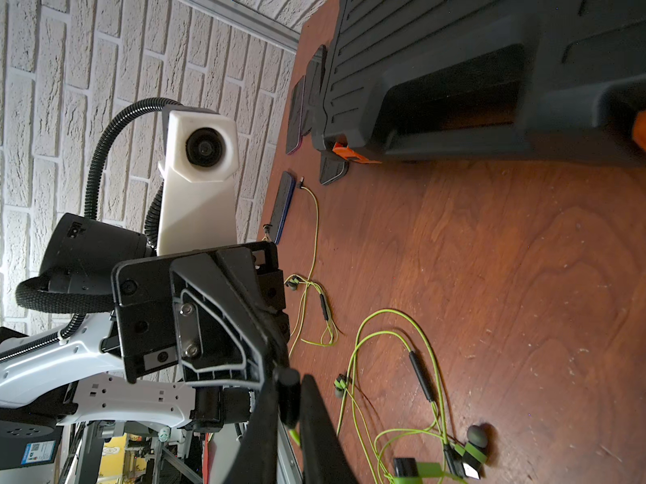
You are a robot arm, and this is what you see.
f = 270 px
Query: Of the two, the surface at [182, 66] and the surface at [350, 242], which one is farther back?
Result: The surface at [182, 66].
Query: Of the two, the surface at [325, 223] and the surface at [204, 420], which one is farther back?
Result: The surface at [204, 420].
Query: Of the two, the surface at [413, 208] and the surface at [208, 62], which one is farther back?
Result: The surface at [208, 62].
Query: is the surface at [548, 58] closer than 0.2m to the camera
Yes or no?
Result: Yes.
